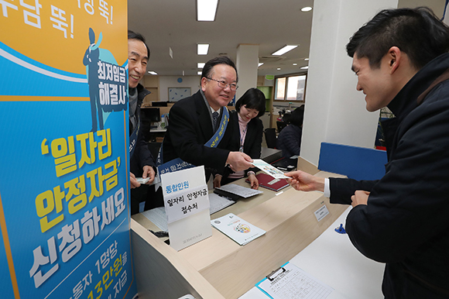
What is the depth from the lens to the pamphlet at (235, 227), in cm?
100.6
